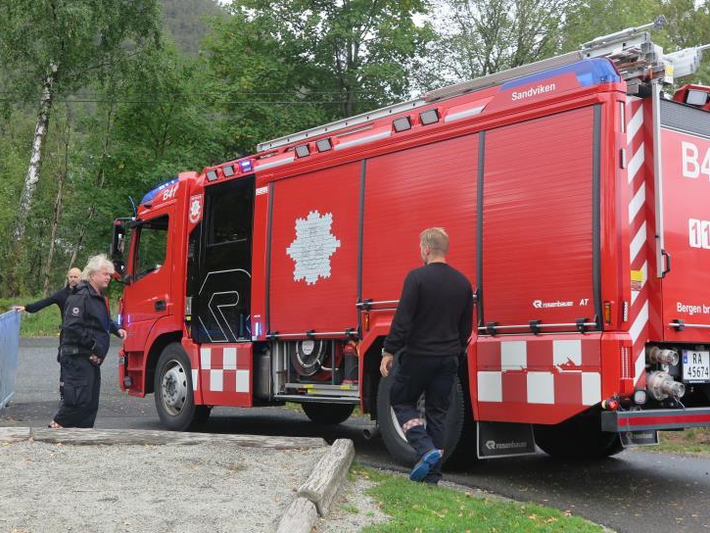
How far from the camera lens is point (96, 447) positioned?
22.8ft

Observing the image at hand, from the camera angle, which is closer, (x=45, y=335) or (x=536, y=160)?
(x=536, y=160)

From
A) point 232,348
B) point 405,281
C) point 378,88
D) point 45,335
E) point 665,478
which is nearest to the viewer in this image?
point 405,281

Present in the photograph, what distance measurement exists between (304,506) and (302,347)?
4161 mm

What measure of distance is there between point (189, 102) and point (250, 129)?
7.28ft

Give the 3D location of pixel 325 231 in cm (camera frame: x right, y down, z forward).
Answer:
(-29, -35, 864)

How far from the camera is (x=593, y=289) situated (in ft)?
20.4

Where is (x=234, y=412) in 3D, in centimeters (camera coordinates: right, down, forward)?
(-183, 222, 1314)

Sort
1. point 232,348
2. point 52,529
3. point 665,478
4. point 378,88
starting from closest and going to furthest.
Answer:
point 52,529
point 665,478
point 232,348
point 378,88

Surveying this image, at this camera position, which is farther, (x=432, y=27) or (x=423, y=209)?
(x=432, y=27)

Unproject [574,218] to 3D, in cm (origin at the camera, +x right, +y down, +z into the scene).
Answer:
(161, -35, 641)

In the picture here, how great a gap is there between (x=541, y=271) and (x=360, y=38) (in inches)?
1022

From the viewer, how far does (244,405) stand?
9.60m

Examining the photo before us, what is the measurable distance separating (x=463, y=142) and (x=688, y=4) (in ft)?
99.7

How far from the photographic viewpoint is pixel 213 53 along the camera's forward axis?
108ft

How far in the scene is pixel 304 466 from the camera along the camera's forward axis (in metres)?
6.40

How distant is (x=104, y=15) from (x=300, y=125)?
7.33m

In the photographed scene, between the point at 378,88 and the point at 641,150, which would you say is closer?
the point at 641,150

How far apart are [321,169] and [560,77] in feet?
9.54

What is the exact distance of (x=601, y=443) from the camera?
8410mm

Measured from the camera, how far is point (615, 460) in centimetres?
863

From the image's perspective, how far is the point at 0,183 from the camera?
33638 mm

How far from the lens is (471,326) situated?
258 inches
